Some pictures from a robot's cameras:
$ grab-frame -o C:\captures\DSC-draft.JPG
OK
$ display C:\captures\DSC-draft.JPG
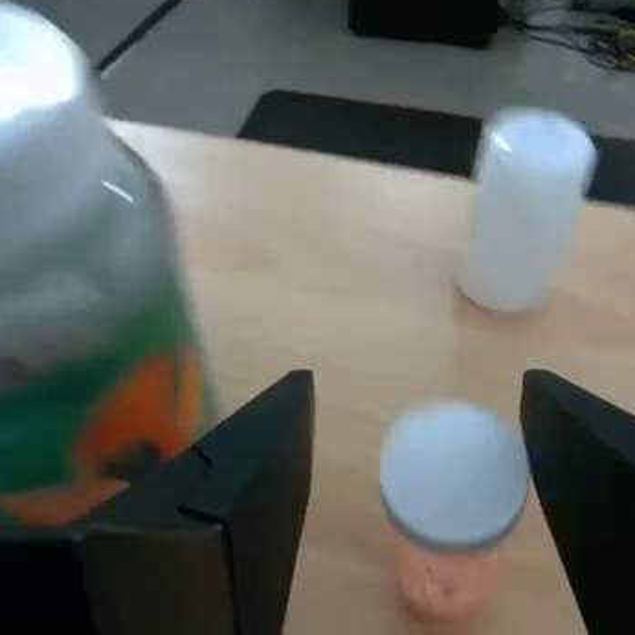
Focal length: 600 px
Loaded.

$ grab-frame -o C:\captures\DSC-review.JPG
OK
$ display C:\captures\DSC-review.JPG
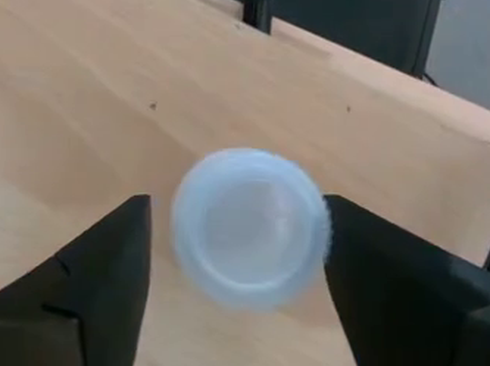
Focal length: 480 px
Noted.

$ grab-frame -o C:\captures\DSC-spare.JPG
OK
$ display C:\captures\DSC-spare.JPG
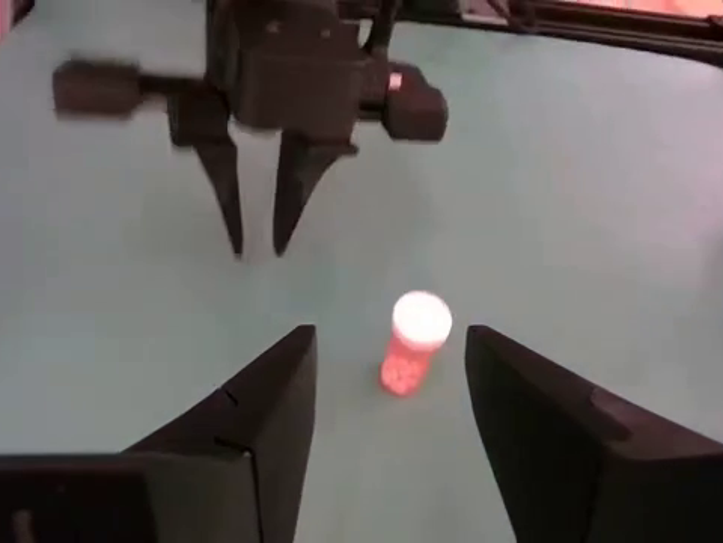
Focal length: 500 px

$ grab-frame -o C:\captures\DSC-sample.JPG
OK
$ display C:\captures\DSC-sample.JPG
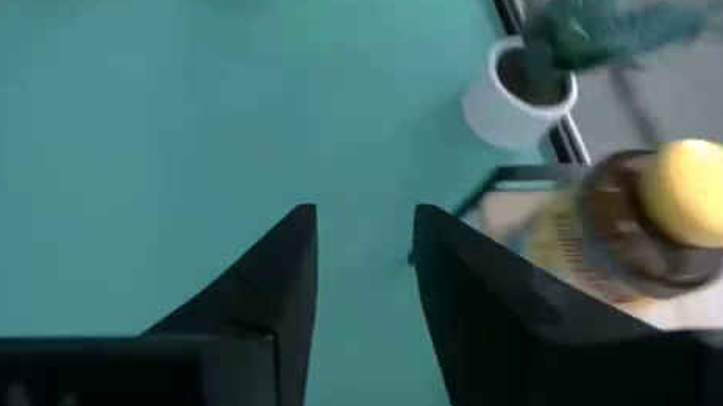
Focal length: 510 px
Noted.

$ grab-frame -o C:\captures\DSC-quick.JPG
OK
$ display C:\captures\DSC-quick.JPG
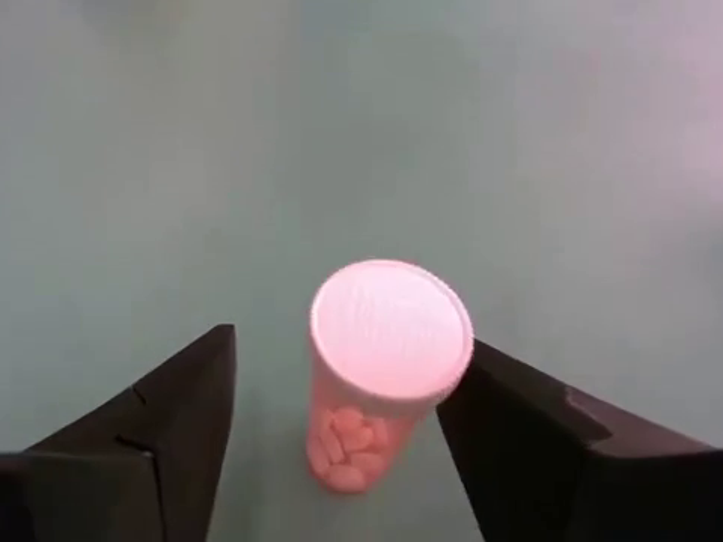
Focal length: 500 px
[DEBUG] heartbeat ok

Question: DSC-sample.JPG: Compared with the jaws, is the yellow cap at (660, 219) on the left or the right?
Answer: right

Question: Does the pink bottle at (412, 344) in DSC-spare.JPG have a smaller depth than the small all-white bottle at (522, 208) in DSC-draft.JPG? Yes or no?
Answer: no

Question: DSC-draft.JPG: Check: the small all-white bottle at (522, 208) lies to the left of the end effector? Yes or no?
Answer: no

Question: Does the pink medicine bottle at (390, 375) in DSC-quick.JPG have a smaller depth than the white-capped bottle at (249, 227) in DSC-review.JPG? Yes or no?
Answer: yes

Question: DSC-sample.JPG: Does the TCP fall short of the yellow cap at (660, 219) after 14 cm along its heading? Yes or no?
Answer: no

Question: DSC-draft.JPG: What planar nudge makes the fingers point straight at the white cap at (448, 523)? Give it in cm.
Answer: 0.2 cm to the right, 1.7 cm down

